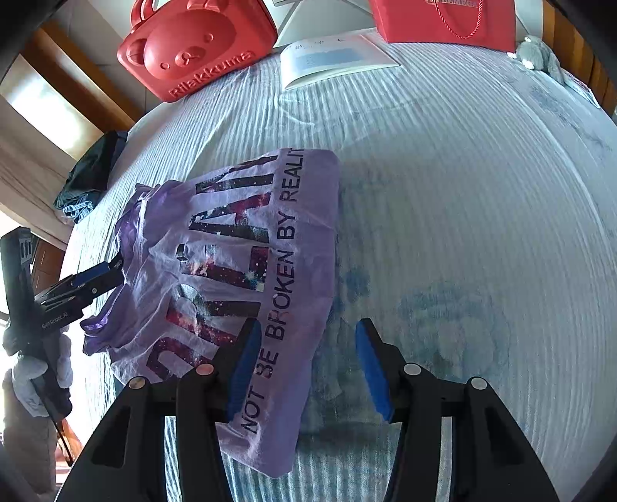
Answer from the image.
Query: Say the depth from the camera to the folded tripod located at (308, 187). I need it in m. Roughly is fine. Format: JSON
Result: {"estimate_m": null}
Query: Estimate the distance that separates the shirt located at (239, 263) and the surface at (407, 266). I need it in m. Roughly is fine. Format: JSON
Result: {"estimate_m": 0.11}
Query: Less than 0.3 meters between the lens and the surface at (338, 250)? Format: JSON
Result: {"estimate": true}
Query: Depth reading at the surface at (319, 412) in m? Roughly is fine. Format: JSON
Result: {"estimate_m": 0.13}
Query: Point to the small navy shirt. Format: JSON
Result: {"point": null}
